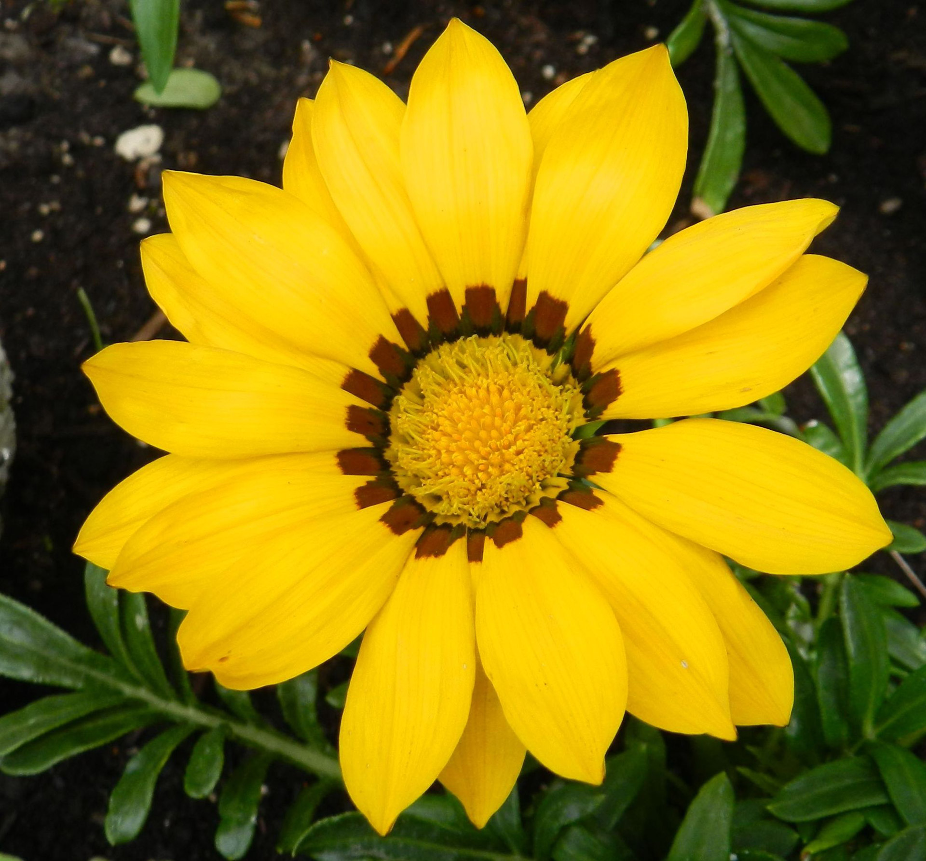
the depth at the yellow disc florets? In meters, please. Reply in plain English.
From the lens, the yellow disc florets are about 0.152 m away.
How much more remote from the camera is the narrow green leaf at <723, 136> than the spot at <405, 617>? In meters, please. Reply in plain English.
Behind the spot at <405, 617>, at a greater camera distance, sits the narrow green leaf at <723, 136>, by 0.063 m.
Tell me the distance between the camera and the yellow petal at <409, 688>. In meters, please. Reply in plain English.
From the lens, the yellow petal at <409, 688> is about 0.128 m away.
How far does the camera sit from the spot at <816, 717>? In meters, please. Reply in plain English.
The spot at <816, 717> appears at a camera distance of 0.150 m.
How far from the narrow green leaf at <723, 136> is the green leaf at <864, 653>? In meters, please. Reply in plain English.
The direct distance between the green leaf at <864, 653> and the narrow green leaf at <723, 136> works out to 0.082 m.
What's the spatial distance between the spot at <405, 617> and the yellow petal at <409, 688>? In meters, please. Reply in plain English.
The real-world distance between the spot at <405, 617> and the yellow petal at <409, 688> is approximately 0.007 m.
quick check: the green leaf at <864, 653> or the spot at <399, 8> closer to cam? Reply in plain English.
Comparing how far the green leaf at <864, 653> and the spot at <399, 8> are from the camera, the nearer is the green leaf at <864, 653>.
